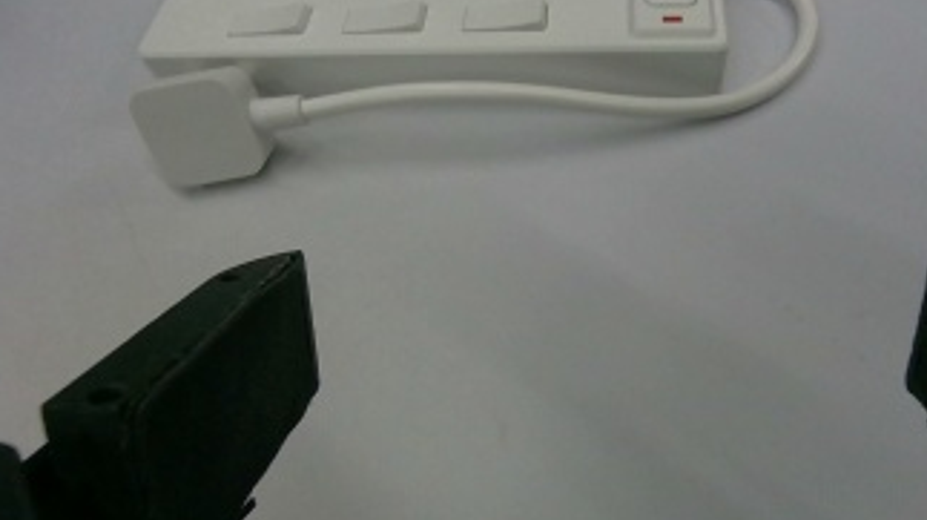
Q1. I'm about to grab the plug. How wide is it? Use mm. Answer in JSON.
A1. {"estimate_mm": 37}

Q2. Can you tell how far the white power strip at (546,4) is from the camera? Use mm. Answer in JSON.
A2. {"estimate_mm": 222}

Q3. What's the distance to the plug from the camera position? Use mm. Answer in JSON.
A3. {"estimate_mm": 209}

